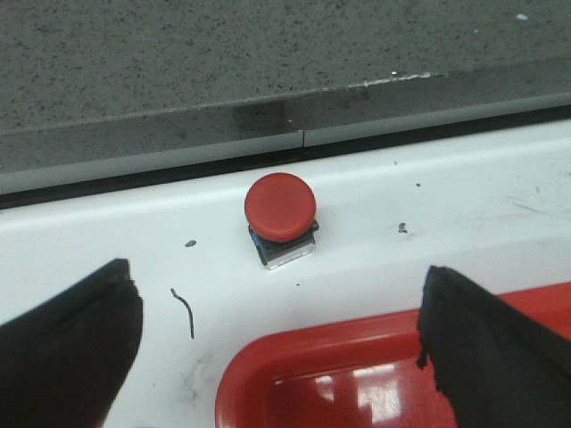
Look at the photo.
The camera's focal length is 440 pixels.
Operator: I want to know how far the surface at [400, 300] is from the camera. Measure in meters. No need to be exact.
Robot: 0.28
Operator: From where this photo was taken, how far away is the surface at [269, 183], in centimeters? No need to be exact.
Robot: 24
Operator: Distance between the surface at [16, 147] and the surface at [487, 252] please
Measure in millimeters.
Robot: 289
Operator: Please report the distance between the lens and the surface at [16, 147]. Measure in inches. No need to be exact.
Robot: 9
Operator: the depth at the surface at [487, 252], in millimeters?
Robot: 290
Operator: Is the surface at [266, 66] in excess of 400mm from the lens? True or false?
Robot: false
